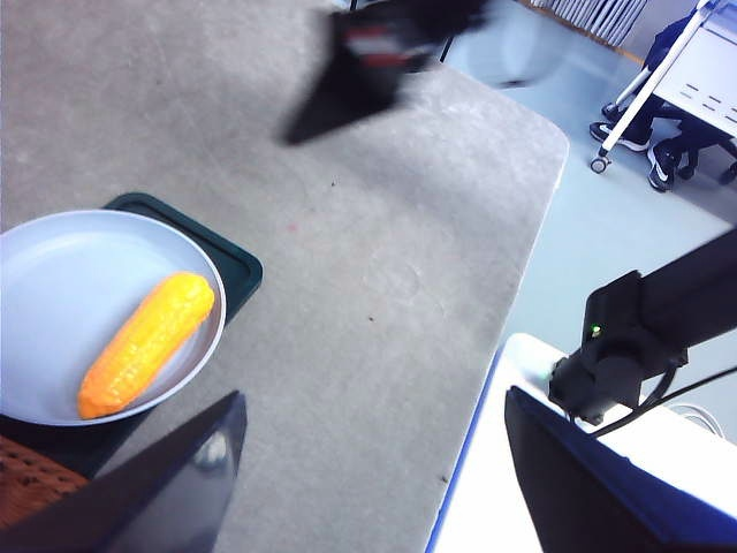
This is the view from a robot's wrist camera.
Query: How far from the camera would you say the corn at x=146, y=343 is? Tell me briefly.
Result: Around 398 millimeters.
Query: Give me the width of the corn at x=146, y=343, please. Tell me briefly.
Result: Something like 43 millimeters.
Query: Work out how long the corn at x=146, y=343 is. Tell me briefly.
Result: Maybe 136 millimeters.
